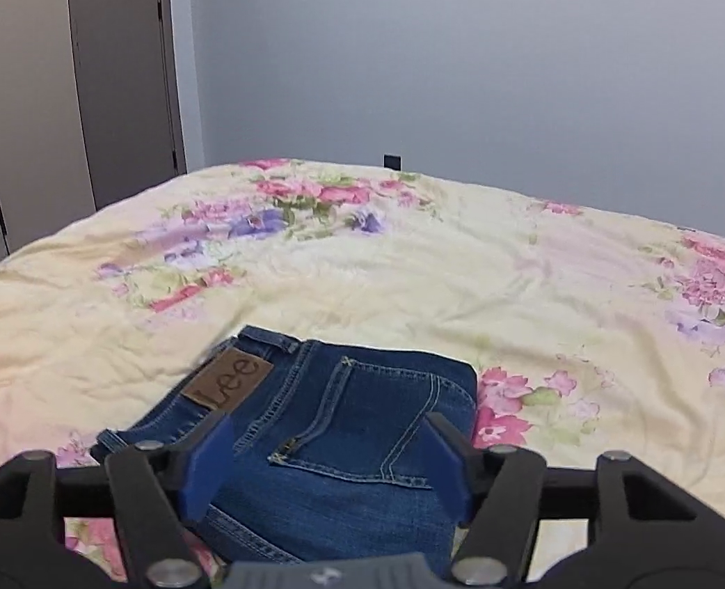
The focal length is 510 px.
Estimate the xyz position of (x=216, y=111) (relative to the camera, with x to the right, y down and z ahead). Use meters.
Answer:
(-0.844, -1.076, 2.844)

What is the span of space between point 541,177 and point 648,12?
0.821 m

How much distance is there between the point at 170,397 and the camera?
1.375 ft

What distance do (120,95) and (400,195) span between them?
214.6cm

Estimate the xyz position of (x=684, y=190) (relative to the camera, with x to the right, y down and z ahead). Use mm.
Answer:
(1227, -392, 1679)

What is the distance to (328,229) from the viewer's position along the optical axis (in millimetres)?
809

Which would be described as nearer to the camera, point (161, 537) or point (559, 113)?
point (161, 537)

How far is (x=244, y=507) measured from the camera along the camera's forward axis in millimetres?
308

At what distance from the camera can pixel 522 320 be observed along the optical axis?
573 mm

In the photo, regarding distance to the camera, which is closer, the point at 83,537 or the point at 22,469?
the point at 22,469

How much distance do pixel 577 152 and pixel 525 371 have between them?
1.659 meters

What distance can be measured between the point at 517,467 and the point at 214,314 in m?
0.524

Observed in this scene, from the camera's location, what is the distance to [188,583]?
53 mm

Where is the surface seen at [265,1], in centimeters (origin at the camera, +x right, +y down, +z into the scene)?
(-47.4, -150.4, 234.4)

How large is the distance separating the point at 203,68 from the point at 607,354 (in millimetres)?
2889

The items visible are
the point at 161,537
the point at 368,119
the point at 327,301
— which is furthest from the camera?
the point at 368,119

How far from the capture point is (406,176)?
3.620 ft

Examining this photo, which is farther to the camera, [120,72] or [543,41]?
[120,72]

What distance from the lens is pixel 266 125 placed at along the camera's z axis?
2678mm

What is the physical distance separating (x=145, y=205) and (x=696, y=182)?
1841 mm

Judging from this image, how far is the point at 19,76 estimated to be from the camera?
142.8cm

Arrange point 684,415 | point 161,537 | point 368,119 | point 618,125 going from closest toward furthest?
point 161,537
point 684,415
point 618,125
point 368,119

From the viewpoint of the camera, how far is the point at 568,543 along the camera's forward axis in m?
0.313
